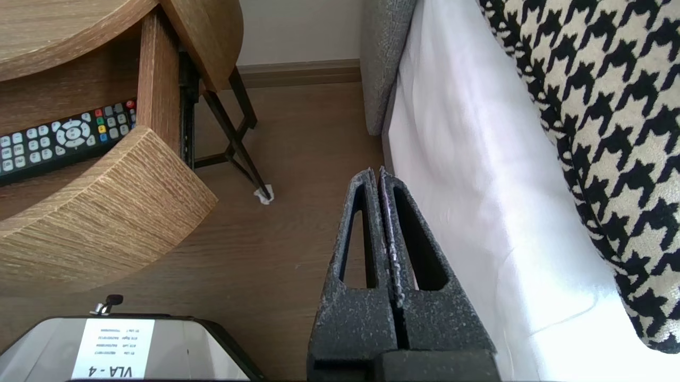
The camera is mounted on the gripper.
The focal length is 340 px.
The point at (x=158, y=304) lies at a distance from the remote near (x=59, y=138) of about 54.5 centimetres.
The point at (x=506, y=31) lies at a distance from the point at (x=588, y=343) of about 22.0 centimetres.
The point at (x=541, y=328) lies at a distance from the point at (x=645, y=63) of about 16.7 centimetres.
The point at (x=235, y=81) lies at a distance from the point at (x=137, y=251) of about 67.6 centimetres.
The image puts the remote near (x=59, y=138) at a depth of 34.7 centimetres.
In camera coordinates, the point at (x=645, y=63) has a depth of 17.6 centimetres.
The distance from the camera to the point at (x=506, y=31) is 24.5 centimetres.
